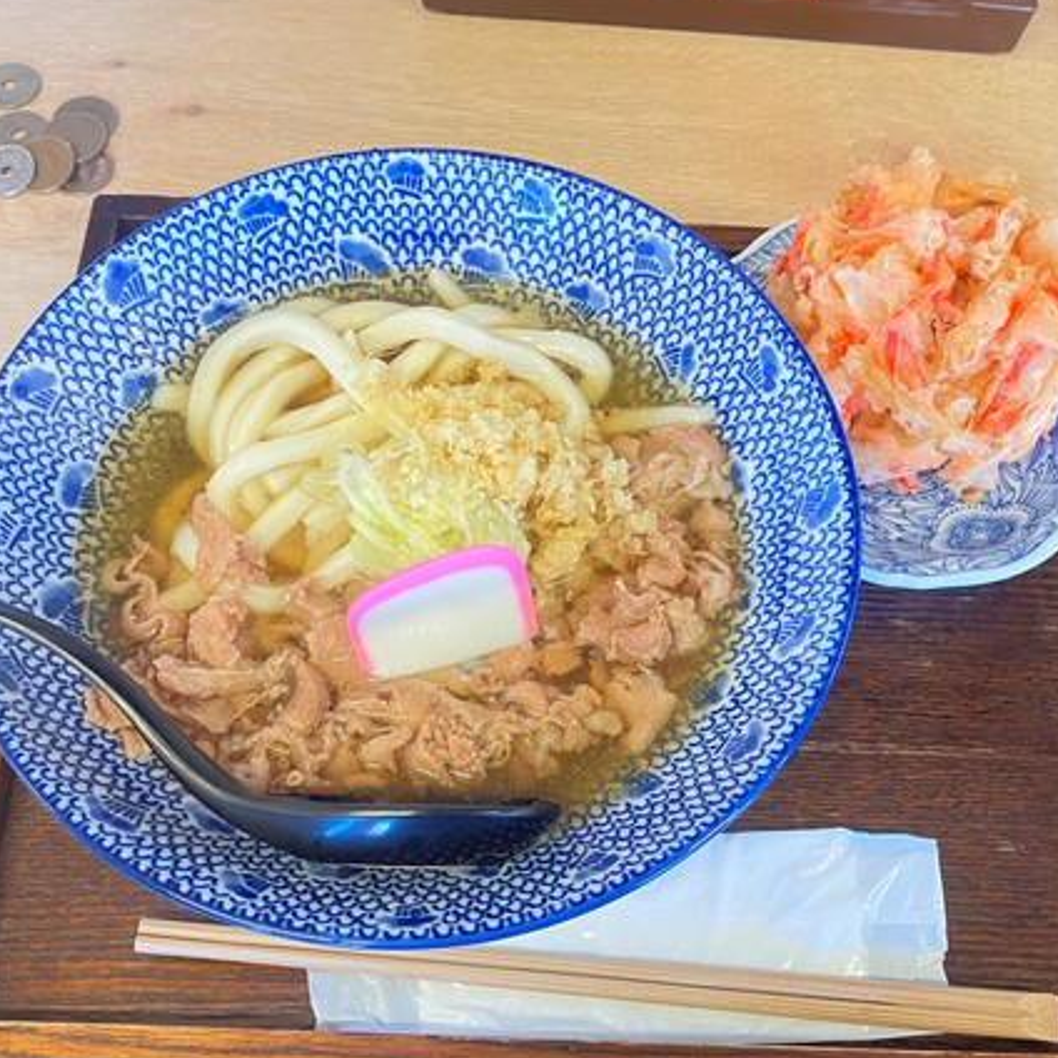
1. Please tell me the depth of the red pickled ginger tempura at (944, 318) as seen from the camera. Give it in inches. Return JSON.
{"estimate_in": 17.4}
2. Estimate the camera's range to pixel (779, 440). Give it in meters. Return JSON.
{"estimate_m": 0.417}
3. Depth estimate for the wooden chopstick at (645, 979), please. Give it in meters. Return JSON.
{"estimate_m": 0.392}
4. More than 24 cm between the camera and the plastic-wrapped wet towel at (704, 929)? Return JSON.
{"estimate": true}
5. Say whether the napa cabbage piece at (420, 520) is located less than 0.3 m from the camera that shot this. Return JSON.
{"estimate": false}
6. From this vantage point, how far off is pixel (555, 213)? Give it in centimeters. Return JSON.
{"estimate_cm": 44.2}
